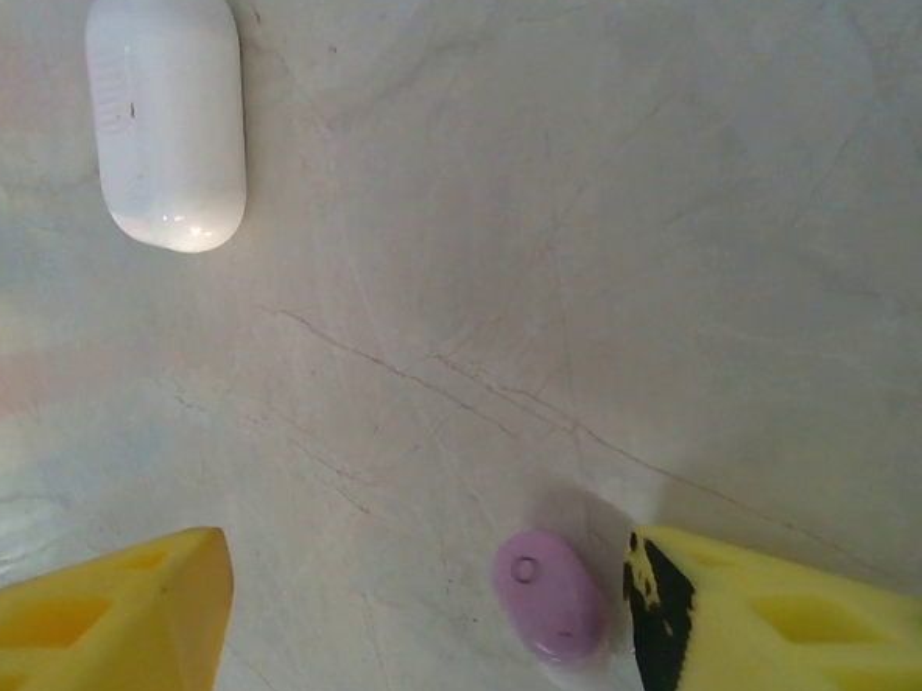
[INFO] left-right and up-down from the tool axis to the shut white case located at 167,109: 5.3 cm left / 5.8 cm up
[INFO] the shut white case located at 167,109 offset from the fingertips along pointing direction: 6.4 cm
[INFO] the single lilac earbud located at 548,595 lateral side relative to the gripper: right
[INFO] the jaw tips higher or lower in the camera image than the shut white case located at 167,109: lower
